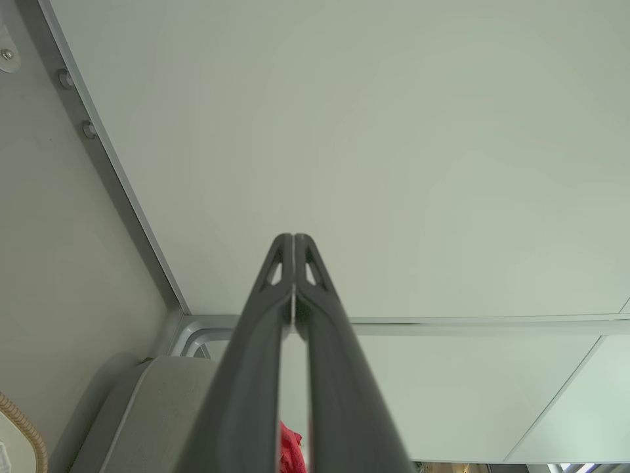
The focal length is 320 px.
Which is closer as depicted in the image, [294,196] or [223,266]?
[294,196]

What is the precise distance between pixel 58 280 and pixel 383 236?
662 millimetres

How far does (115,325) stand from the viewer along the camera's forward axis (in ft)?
2.318

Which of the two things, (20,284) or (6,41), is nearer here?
(6,41)

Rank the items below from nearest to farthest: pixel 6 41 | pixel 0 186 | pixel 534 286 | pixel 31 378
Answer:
pixel 6 41 → pixel 0 186 → pixel 31 378 → pixel 534 286

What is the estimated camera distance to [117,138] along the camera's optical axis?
1.919ft

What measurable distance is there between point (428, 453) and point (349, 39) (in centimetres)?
166.9

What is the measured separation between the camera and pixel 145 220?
0.712 metres

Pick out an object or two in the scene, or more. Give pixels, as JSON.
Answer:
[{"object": "red clothing", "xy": [289, 449]}]

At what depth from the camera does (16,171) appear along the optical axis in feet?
1.530

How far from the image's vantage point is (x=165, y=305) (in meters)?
0.931

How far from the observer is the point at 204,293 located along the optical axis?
86.9 centimetres

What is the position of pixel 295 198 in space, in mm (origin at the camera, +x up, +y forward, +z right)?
(80, 668, -40)

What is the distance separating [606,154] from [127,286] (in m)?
1.023

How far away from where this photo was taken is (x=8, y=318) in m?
0.452

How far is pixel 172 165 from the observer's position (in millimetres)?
621

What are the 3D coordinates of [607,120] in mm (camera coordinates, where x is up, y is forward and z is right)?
(189, 536, 477)

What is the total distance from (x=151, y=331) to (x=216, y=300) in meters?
0.202
